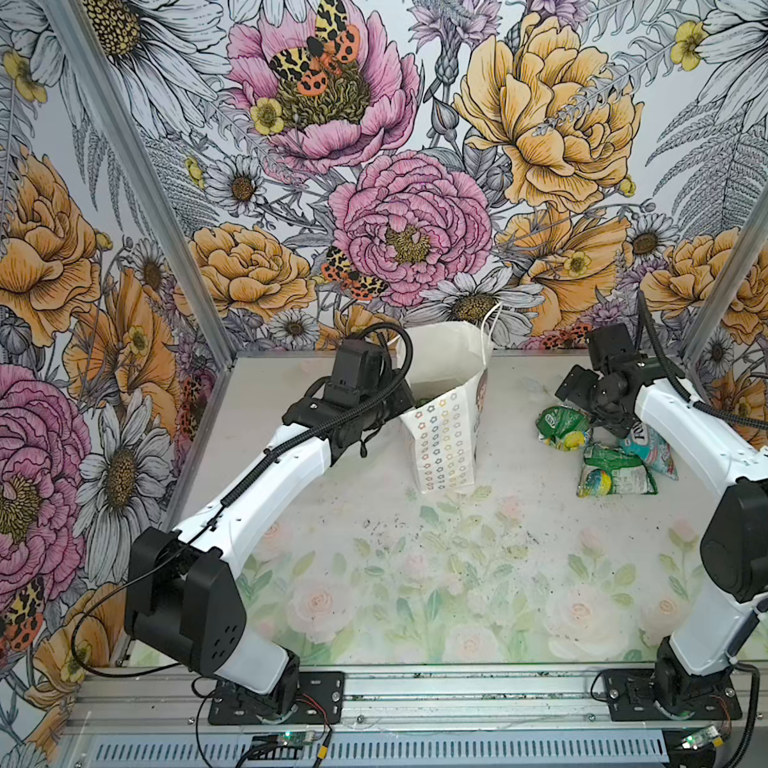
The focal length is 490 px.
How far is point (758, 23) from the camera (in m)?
0.756
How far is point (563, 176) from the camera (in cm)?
93.7
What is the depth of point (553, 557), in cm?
90.6
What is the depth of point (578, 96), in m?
0.834
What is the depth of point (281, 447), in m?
0.534
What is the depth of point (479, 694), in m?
0.774
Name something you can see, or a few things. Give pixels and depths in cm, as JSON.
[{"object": "green snack packet", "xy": [629, 475], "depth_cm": 95.5}, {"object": "aluminium front rail", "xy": [398, 716], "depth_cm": 74.7}]
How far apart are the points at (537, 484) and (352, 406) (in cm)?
51.6
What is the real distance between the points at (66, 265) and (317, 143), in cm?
45.8
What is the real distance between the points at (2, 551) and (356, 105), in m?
0.847
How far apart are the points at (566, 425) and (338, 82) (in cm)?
75.8
